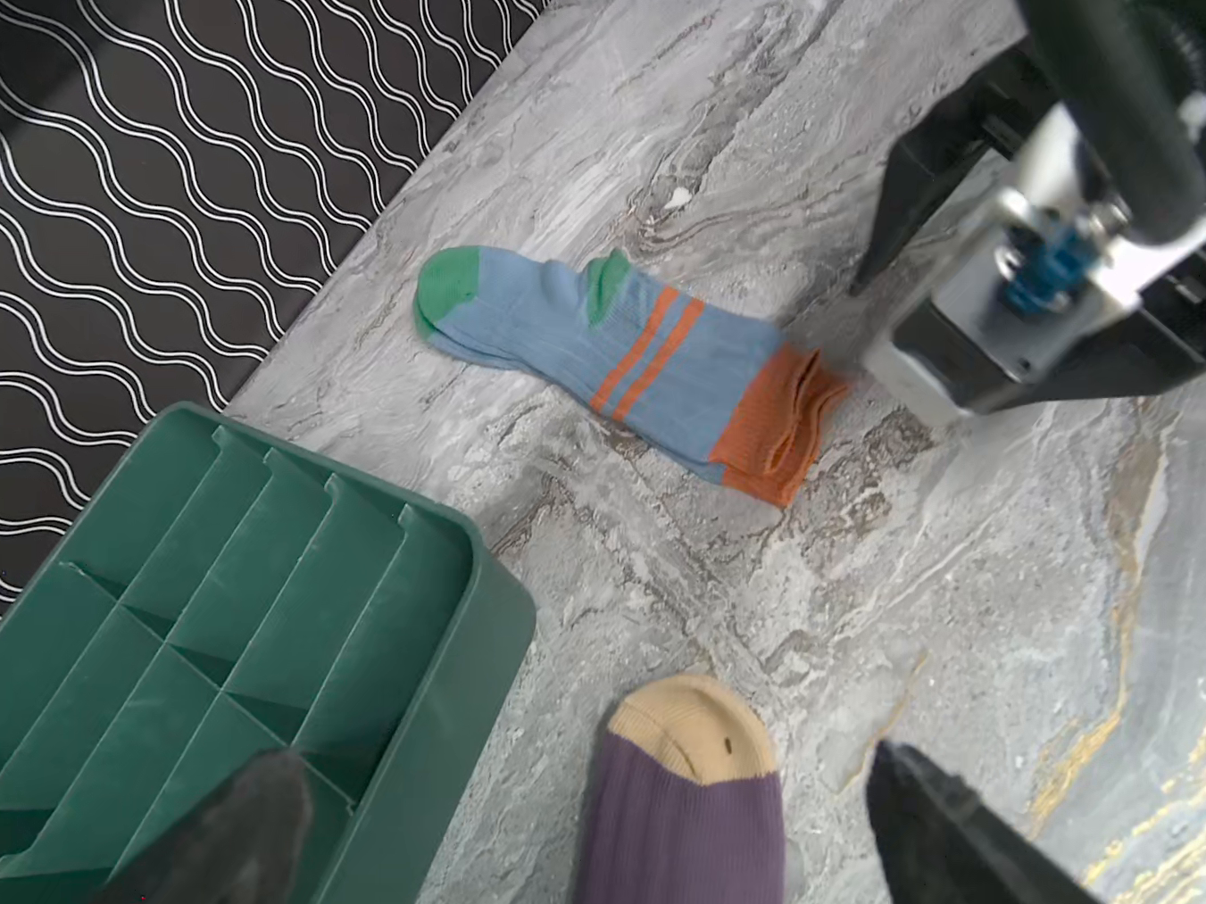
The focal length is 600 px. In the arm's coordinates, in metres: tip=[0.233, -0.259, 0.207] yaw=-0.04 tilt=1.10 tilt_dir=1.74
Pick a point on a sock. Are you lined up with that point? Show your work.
Sock: pixel (677, 898)
Spot straight below the gripper: (761, 845)
Error right in the image ≈ -0.036 m
Error up in the image ≈ -0.016 m
Image right, in the arm's axes = (cos(yaw), sin(yaw)) = (cos(-0.04), sin(-0.04)) = (0.999, -0.040)
Image up, in the arm's axes = (-sin(yaw), cos(yaw)) = (0.040, 0.999)
Move = error right × image right + error up × image up = -0.036 × (0.999, -0.040) + (-0.016) × (0.040, 0.999) = (-0.037, -0.015) m
Target = tip + move = (0.233, -0.259) + (-0.037, -0.015) = (0.196, -0.274) m
Distance to move = √((-0.037)² + (-0.015)²) = 0.040 m
Lined up (within 0.02 m)? 0.040 ≥ 0.02, so no
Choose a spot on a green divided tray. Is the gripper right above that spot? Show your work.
Green divided tray: pixel (295, 619)
Spot straight below the gripper: (761, 845)
Error right in the image ≈ -0.223 m
Error up in the image ≈ 0.100 m
Image right, in the arm's axes = (cos(yaw), sin(yaw)) = (cos(-0.04), sin(-0.04)) = (0.999, -0.040)
Image up, in the arm's axes = (-sin(yaw), cos(yaw)) = (0.040, 0.999)
Move = error right × image right + error up × image up = -0.223 × (0.999, -0.040) + 0.100 × (0.040, 0.999) = (-0.219, 0.109) m
Target = tip + move = (0.233, -0.259) + (-0.219, 0.109) = (0.014, -0.150) m
Distance to move = √((-0.219)² + 0.109²) = 0.245 m
Lined up (within 0.02 m)? 0.245 ≥ 0.02, so no
